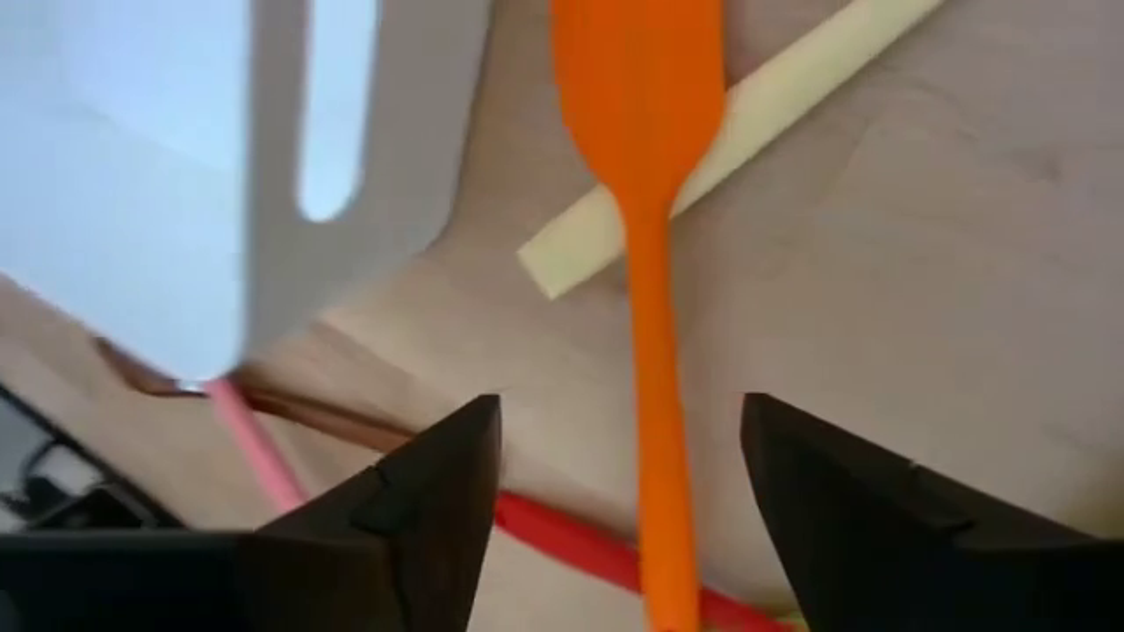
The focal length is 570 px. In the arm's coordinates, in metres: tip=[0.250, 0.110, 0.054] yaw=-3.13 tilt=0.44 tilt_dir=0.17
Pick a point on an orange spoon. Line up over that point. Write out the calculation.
Orange spoon: pixel (638, 46)
Going straight down, the gripper lands at: (670, 345)
Error right in the image ≈ -0.015 m
Error up in the image ≈ 0.065 m
Image right, in the arm's axes = (cos(yaw), sin(yaw)) = (cos(-3.13), sin(-3.13)) = (-1.000, -0.012)
Image up, in the arm's axes = (-sin(yaw), cos(yaw)) = (0.012, -1.000)
Move = error right × image right + error up × image up = -0.015 × (-1.000, -0.012) + 0.065 × (0.012, -1.000) = (0.016, -0.065) m
Target = tip + move = (0.250, 0.110) + (0.016, -0.065) = (0.266, 0.045) m
Length of the move = √(0.016² + (-0.065)²) = 0.067 m
Lined up before moving (within 0.02 m)? 0.067 ≥ 0.02, so no
